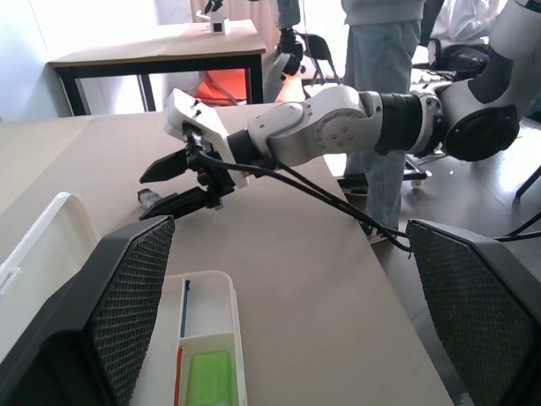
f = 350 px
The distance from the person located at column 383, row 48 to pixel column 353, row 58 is 16.5 centimeters.
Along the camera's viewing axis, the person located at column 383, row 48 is 110.2 centimeters out.
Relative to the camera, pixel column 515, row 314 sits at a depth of 6.2 centimeters.
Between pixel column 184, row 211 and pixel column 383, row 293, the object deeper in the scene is pixel column 184, row 211.
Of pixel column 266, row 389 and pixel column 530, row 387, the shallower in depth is pixel column 530, row 387.
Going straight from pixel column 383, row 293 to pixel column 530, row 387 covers 22.4 centimeters.
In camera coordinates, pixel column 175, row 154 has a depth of 38.3 centimeters.
